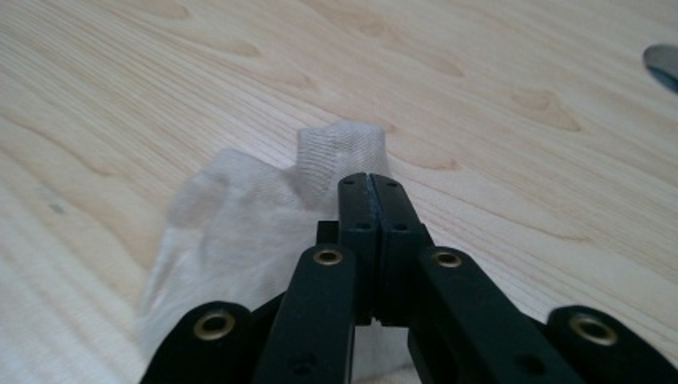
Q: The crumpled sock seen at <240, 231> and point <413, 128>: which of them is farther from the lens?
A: point <413, 128>
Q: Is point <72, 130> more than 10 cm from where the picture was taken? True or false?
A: true
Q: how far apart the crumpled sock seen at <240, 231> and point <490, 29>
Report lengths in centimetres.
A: 19.5 cm
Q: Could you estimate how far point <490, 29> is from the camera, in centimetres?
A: 21.3 cm
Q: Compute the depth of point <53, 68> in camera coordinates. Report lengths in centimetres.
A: 16.7 cm
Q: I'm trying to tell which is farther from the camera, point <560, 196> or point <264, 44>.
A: point <264, 44>
